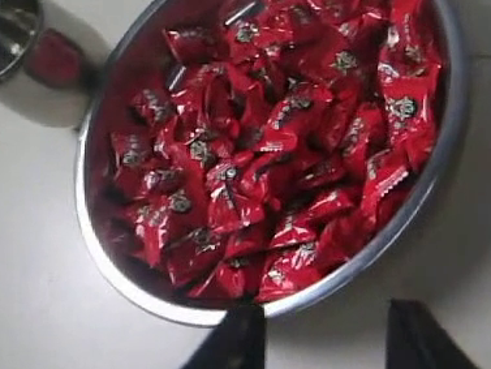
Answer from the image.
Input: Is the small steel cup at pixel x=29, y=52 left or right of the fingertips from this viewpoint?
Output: left
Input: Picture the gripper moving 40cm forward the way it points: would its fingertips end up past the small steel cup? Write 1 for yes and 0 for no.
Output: 1
